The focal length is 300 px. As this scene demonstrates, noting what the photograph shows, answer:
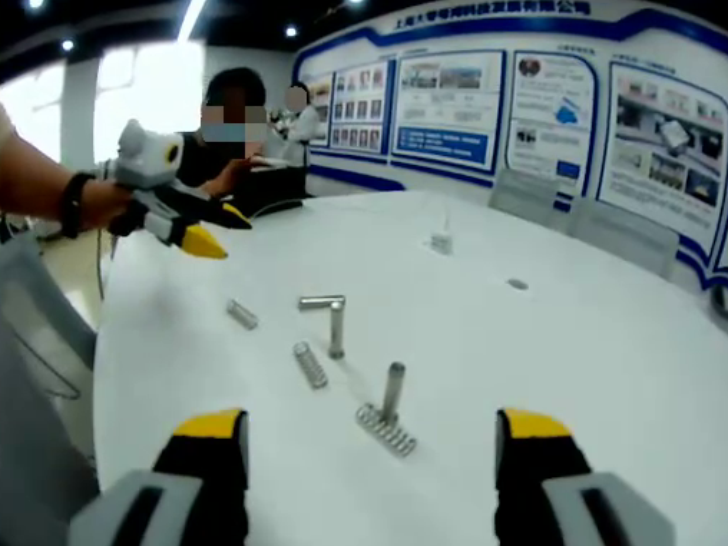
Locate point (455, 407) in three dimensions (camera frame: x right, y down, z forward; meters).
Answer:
(0.078, 0.117, 0.233)

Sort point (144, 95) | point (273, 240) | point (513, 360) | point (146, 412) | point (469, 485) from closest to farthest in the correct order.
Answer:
point (469, 485)
point (146, 412)
point (513, 360)
point (273, 240)
point (144, 95)

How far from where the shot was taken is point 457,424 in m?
0.216

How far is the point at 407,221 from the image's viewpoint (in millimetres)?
764

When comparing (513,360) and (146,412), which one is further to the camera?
(513,360)

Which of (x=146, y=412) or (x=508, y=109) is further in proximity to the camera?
(x=508, y=109)

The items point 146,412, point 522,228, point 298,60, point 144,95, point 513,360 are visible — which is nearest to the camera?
point 146,412

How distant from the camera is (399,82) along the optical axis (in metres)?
2.549

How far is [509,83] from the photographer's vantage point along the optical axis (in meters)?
1.743

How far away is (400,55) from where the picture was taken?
95.89 inches

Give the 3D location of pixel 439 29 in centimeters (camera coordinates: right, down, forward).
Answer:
(66.7, -222.6, 201.4)

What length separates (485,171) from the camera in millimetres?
2162

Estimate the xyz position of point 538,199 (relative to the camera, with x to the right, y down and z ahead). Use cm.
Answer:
(113.2, -47.7, 168.7)

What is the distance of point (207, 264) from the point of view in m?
0.458

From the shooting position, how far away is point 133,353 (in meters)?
0.246

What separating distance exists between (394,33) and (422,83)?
77.6 cm

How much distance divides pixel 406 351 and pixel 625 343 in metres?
0.342

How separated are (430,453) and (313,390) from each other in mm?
113

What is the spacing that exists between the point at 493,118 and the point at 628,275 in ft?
6.103

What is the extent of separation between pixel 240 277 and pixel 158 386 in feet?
0.752

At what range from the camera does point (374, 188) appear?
10.688ft

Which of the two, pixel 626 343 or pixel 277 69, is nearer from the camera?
pixel 626 343

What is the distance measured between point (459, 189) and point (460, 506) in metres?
2.537
